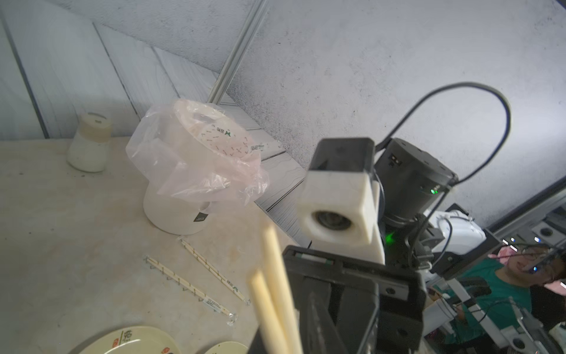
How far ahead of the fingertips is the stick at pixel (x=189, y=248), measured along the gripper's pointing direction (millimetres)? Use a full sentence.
Along the gripper's pointing direction, the stick at pixel (x=189, y=248) lies ahead of the fingertips by 288 millimetres.

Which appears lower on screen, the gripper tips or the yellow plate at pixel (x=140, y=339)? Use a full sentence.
The yellow plate at pixel (x=140, y=339) is lower in the photo.

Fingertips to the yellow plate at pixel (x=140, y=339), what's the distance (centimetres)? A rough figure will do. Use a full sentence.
The gap between the jaw tips and the yellow plate at pixel (x=140, y=339) is about 36 centimetres.

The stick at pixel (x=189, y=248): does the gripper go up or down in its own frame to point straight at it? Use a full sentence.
For pointing at the stick at pixel (x=189, y=248), the required vertical shift in the gripper's frame is down.

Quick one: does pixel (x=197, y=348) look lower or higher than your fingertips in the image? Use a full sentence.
Pixel (x=197, y=348) is lower in the image.

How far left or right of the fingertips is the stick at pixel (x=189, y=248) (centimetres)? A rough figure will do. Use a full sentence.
I need to move sideways to line up with the stick at pixel (x=189, y=248), and the move is 23 centimetres left.

